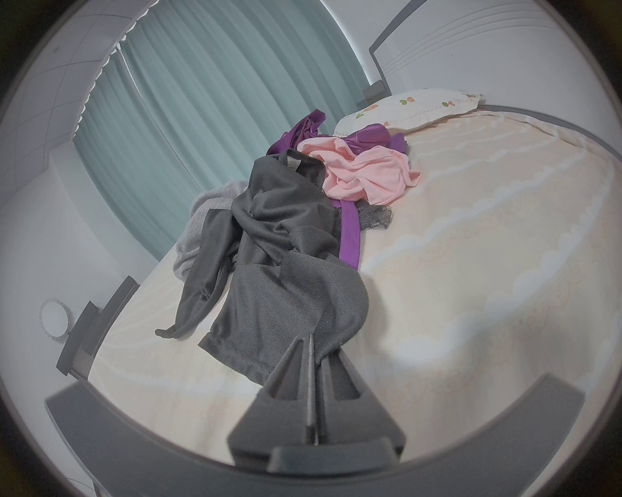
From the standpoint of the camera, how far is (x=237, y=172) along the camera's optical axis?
136.1cm

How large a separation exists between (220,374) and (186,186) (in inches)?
75.15

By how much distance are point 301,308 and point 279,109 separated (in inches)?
58.28

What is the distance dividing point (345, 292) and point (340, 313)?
0.041ft

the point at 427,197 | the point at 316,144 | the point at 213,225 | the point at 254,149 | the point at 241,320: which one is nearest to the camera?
the point at 241,320

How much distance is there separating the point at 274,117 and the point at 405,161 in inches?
53.35

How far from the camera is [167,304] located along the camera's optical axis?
0.283 m

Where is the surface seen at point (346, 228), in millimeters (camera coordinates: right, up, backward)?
(33, 19, -153)

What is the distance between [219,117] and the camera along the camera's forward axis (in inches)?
41.23

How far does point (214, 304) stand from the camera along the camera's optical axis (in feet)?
0.633

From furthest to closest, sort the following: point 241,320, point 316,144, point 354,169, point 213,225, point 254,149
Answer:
point 254,149, point 213,225, point 316,144, point 354,169, point 241,320

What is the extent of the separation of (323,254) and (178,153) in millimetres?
1869

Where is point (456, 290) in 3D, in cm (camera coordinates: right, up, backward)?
(8.6, -2.4, -7.8)

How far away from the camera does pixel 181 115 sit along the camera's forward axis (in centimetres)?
97.9

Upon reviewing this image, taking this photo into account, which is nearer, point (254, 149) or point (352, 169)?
point (352, 169)

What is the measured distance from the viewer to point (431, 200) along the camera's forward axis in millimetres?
141

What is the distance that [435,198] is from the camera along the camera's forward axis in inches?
5.55

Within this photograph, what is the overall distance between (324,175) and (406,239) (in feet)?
0.470

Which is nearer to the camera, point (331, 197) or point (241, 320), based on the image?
point (241, 320)

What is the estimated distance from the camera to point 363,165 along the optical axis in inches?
7.11

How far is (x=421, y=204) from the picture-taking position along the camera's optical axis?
5.74 inches

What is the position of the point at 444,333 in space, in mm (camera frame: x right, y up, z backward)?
(69, -44, -67)
